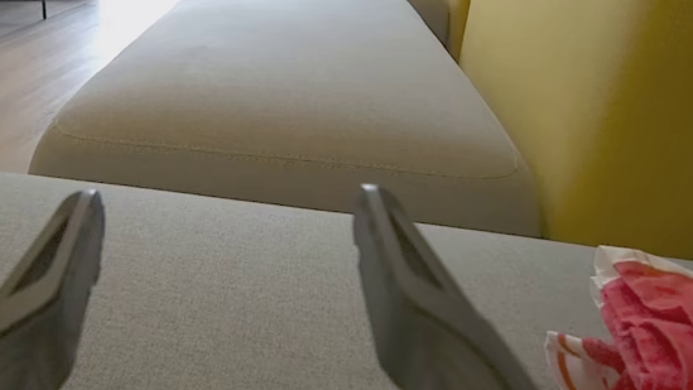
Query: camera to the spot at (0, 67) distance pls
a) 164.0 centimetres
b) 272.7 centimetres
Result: a
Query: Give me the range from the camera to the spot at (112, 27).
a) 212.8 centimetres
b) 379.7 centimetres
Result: a
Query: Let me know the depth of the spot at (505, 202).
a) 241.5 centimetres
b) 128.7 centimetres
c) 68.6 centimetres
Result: c
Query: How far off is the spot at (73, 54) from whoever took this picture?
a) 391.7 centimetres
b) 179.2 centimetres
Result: b
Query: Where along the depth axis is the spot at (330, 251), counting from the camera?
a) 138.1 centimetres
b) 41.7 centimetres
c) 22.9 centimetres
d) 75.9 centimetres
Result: b
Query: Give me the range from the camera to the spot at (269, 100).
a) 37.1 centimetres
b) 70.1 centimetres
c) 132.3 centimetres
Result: b
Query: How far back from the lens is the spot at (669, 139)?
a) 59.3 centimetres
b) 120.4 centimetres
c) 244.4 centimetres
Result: a
